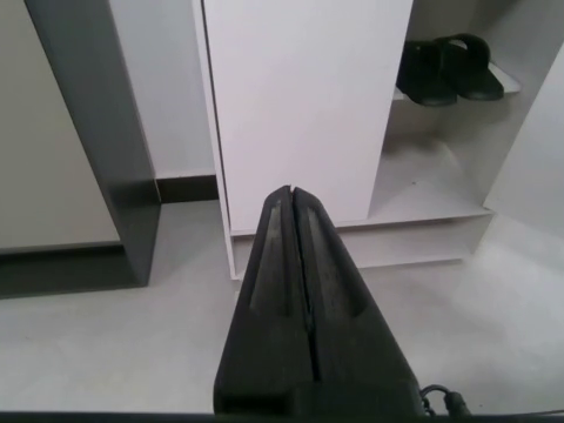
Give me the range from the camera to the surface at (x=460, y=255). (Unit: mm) 866 millimeters
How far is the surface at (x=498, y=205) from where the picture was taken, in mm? 761 millimeters
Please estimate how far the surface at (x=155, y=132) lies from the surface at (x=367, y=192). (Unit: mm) 499 millimeters
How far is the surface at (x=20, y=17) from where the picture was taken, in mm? 433 millimeters
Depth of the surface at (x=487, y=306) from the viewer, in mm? 803 millimeters
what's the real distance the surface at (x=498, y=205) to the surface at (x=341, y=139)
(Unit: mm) 364 millimeters
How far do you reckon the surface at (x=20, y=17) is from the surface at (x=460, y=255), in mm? 873 millimeters
